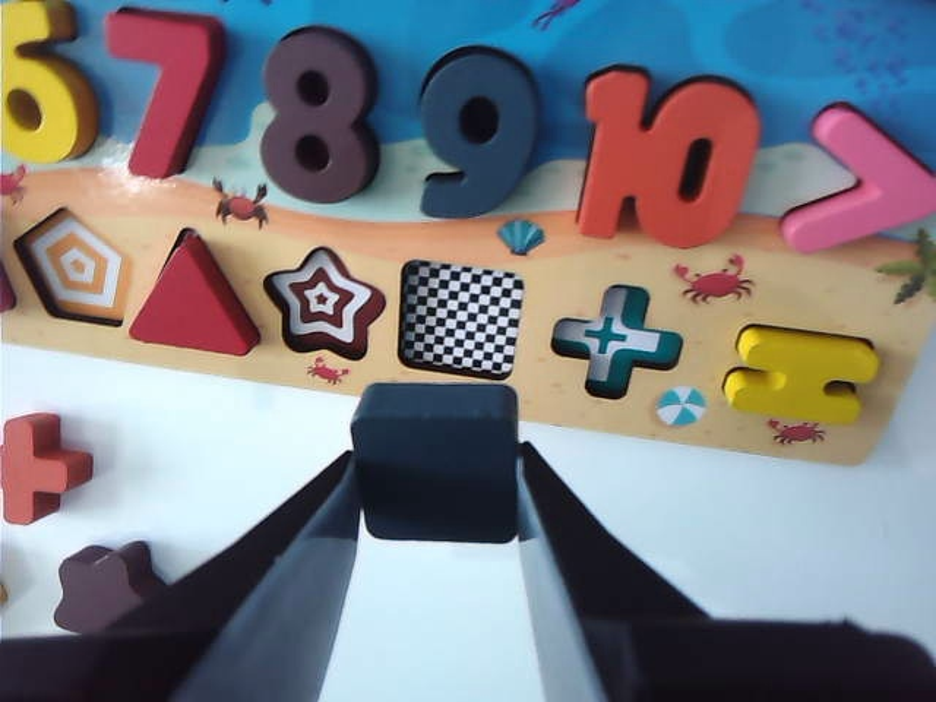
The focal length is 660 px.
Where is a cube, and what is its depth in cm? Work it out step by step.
Pixel: (435, 459)
Opposite edges: (354, 463), (516, 463)
Size in pixels = 516 - 354 = 162 px
Actual size ≈ 2.9 cm
Depth = focal length * actual size / size in pixels = 660 * 2.9 / 162 = 11.8 cm
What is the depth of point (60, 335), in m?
0.211
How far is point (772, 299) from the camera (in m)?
0.175
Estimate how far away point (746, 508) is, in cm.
20.6
